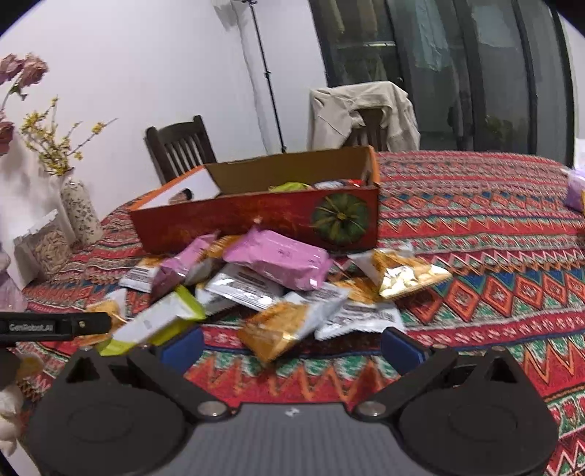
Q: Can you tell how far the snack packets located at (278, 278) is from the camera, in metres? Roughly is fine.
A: Roughly 0.23 metres from the viewpoint.
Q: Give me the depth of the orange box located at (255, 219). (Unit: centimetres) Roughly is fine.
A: Looks like 28 centimetres.
